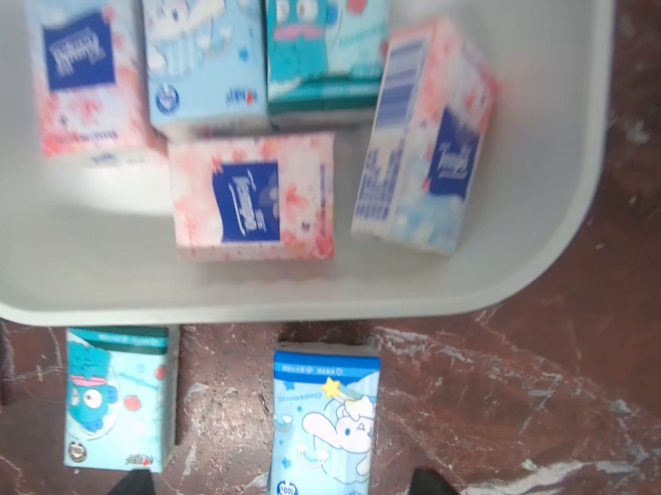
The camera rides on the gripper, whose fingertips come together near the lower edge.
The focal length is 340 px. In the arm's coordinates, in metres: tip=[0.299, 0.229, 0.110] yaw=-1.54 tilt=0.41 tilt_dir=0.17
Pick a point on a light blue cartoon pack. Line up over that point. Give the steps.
Light blue cartoon pack: at (326, 378)
Where the gripper would land: (290, 395)
Gap right in the picture ≈ 0.017 m
Gap up in the picture ≈ 0.008 m
Picture right, in the arm's axes = (cos(yaw), sin(yaw)) = (cos(-1.54), sin(-1.54)) = (0.031, -1.000)
Picture up, in the arm's axes = (-sin(yaw), cos(yaw)) = (1.000, 0.031)
Move = gap right × picture right + gap up × picture up = 0.017 × (0.031, -1.000) + 0.008 × (1.000, 0.031) = (0.009, -0.017) m
New position = tip + move = (0.299, 0.229) + (0.009, -0.017) = (0.308, 0.212) m
Distance to move = √(0.009² + (-0.017)²) = 0.019 m
Lined up to begin with (within 0.02 m)? 0.019 < 0.02, so yes
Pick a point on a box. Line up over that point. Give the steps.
Box: at (437, 97)
Where the gripper would land: (290, 395)
Gap right in the picture ≈ 0.055 m
Gap up in the picture ≈ 0.116 m
Picture right, in the arm's axes = (cos(yaw), sin(yaw)) = (cos(-1.54), sin(-1.54)) = (0.031, -1.000)
Picture up, in the arm's axes = (-sin(yaw), cos(yaw)) = (1.000, 0.031)
Move = gap right × picture right + gap up × picture up = 0.055 × (0.031, -1.000) + 0.116 × (1.000, 0.031) = (0.118, -0.051) m
New position = tip + move = (0.299, 0.229) + (0.118, -0.051) = (0.417, 0.178) m
Distance to move = √(0.118² + (-0.051)²) = 0.129 m
Lined up to begin with (within 0.02 m)? 0.129 ≥ 0.02, so no
